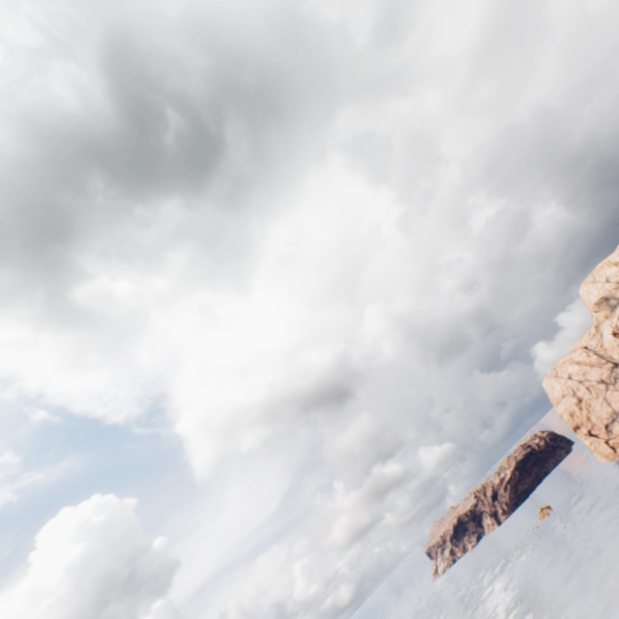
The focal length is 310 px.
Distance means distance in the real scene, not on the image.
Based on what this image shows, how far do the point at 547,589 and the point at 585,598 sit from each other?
15.8 m

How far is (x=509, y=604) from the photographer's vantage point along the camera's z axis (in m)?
78.4

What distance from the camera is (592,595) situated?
5638 cm

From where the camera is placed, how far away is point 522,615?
6969 cm

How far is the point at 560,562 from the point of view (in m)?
74.3

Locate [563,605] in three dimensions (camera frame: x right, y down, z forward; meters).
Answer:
(49.78, 58.13, 60.69)

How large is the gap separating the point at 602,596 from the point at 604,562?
965 cm

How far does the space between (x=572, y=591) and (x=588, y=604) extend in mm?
8250

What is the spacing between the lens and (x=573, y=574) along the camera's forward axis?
66.1 meters

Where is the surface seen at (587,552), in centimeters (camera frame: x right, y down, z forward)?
(6132, 5364, 6825)

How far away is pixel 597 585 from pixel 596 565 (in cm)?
657

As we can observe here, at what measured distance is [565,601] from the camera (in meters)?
61.4

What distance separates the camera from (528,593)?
75.1 meters

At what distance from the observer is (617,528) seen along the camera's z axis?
66.2 meters

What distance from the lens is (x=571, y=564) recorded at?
70000 mm

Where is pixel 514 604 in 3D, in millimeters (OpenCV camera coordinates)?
(50727, 73032, 76750)
